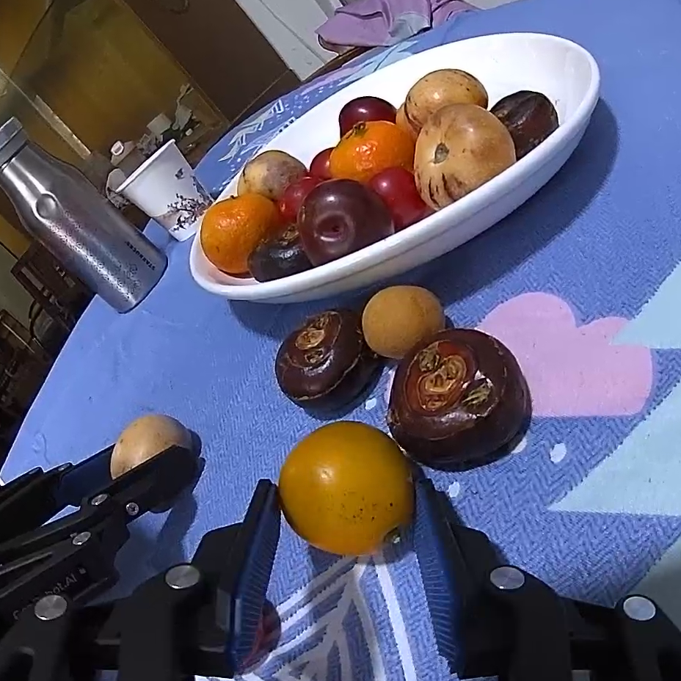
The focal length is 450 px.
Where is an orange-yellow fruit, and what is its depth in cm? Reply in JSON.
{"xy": [345, 484], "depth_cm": 11.2}
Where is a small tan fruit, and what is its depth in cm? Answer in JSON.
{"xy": [401, 321], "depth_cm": 14.6}
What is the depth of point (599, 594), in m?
0.087
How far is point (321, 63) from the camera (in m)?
1.215
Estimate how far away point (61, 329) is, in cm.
183.8
